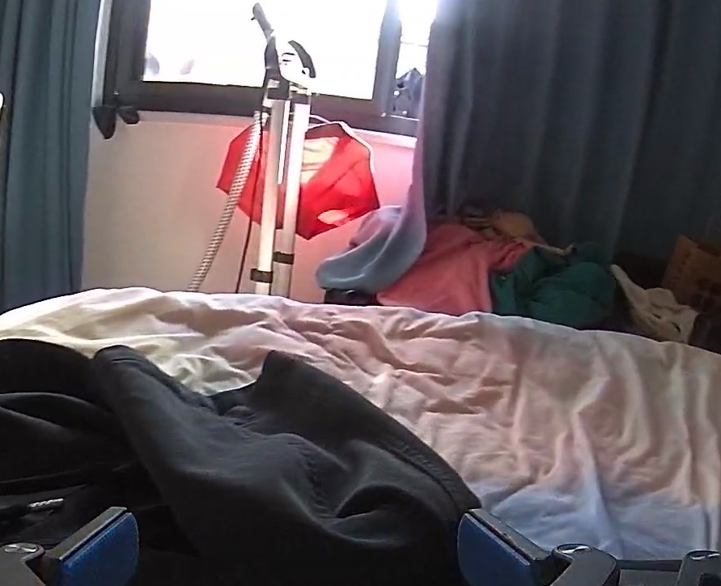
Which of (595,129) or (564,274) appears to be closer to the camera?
(564,274)

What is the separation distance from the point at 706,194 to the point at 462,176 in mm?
929

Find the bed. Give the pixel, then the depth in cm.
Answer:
[618,392], 72.6 cm

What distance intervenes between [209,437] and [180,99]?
1.680m

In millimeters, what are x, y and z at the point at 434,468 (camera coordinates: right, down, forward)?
(50, 114, 388)

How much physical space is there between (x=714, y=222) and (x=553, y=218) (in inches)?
25.22

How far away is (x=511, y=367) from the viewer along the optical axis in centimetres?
75.0

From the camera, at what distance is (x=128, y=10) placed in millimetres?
1763

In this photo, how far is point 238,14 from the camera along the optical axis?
1834mm

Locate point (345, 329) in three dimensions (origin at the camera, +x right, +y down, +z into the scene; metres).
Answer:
(-0.019, 0.046, 0.779)

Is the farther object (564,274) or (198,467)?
(564,274)

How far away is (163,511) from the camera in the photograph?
1.164 ft

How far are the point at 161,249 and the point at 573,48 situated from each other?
1440 mm

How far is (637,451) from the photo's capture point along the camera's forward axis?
0.607m

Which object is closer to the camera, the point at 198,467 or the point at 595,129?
the point at 198,467

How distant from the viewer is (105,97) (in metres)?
1.760

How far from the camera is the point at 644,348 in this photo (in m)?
0.871

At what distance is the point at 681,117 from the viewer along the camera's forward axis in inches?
69.96
